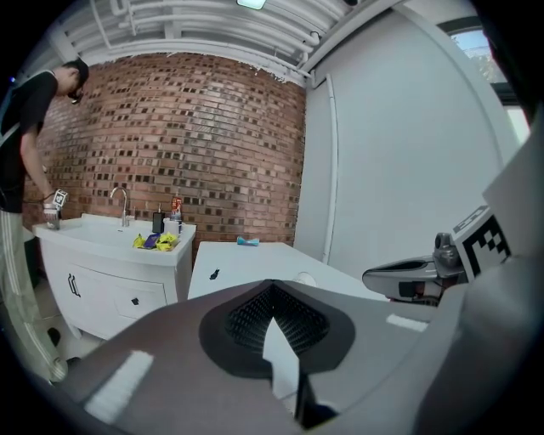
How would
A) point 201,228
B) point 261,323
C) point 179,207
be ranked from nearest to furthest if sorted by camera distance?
point 261,323
point 179,207
point 201,228

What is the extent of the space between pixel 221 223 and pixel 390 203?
41.19 inches

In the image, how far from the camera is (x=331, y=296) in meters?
0.075

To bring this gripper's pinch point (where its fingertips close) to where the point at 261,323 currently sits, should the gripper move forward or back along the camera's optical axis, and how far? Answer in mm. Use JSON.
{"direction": "back", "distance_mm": 27}

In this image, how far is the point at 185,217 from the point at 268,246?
61.0cm

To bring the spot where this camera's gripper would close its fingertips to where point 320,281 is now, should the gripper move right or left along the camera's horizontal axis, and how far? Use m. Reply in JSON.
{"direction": "right", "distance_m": 0.173}

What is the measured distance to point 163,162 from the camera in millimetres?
698

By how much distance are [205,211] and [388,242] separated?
3.667ft

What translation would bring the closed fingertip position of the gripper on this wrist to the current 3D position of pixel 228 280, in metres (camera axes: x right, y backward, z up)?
(-0.148, -0.268, -0.154)

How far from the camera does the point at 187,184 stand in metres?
0.787

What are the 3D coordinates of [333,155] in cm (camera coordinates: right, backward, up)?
(43.4, -79.2, 43.3)

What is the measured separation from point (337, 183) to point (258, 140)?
27.66 inches

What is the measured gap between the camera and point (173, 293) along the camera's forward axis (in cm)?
39.9

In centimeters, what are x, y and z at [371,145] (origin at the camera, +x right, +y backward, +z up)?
(58.0, -57.1, 41.2)

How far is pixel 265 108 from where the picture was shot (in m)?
0.952

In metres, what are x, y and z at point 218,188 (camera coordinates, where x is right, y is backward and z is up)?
(-0.387, -0.877, 0.209)

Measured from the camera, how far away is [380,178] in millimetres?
541

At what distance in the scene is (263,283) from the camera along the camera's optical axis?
10.0cm

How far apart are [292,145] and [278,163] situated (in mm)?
250

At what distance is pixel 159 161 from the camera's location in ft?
2.243

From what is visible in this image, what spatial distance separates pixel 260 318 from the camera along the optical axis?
0.083 metres

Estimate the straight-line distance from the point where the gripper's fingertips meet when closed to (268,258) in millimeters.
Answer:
533

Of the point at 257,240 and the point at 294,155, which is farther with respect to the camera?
the point at 294,155

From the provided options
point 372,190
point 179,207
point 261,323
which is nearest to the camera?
point 261,323

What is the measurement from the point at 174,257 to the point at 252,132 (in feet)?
3.353

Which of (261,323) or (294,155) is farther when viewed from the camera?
(294,155)

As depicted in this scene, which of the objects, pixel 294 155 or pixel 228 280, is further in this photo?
pixel 294 155
